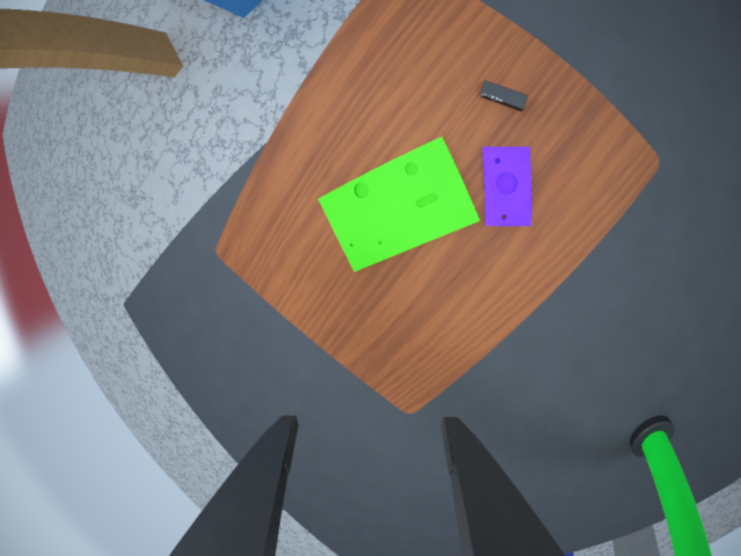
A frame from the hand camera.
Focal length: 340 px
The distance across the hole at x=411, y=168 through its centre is 0.6 inches.
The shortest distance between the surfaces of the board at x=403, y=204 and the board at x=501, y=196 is 0.3 inches.
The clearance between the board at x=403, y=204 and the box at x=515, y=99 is 2.8 inches.
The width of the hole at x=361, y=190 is 0.8 inches.
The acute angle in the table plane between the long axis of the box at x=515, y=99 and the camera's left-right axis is 16°.
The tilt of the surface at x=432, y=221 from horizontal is 0°.
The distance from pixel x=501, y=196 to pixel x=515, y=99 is 4.7 inches.
